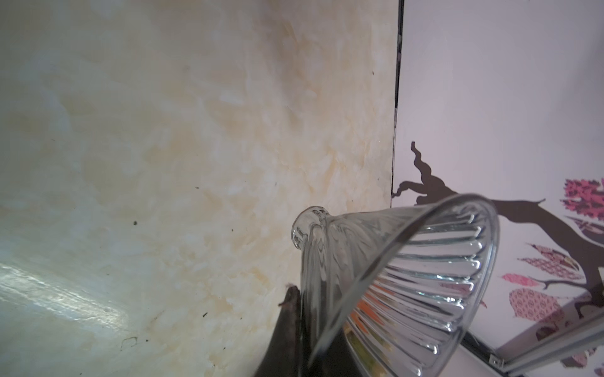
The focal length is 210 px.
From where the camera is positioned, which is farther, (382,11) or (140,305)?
(382,11)

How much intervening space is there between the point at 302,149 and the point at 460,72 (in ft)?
0.964

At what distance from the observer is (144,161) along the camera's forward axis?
0.155 m

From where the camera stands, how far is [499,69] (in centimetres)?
30.9

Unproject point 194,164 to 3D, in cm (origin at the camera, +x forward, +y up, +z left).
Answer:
(18.1, 1.2, 9.5)

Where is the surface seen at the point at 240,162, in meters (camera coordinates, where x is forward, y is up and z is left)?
(0.212, 0.016, 0.065)

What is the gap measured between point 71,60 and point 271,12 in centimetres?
14.1

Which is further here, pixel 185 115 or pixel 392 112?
pixel 392 112

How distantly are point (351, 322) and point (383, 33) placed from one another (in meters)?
0.336

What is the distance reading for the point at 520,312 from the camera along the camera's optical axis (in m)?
0.566

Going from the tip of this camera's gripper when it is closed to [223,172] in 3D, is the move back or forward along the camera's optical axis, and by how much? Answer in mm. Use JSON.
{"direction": "forward", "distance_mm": 108}

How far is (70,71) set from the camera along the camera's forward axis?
0.117 m

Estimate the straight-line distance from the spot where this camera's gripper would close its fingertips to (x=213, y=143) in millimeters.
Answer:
147

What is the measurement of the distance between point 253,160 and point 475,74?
1.200 feet

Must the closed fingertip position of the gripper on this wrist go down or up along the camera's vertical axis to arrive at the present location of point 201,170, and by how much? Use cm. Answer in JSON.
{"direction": "up", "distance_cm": 5.8}

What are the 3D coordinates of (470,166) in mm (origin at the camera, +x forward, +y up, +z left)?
(425, 25, -333)

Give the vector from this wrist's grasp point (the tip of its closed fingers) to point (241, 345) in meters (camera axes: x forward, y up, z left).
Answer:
(0.226, -0.184, 0.096)

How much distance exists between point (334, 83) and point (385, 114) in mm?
163

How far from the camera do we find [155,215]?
0.173m

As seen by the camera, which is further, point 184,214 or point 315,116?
point 315,116

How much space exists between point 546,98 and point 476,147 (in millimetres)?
114

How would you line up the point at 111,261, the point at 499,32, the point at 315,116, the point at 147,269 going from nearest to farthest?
the point at 111,261
the point at 147,269
the point at 315,116
the point at 499,32

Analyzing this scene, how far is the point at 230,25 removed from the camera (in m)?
0.164

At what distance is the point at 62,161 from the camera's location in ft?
0.416

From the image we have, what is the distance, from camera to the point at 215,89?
17.2cm

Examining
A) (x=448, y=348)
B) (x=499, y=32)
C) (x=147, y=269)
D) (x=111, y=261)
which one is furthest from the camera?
(x=499, y=32)

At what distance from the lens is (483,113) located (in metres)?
0.355
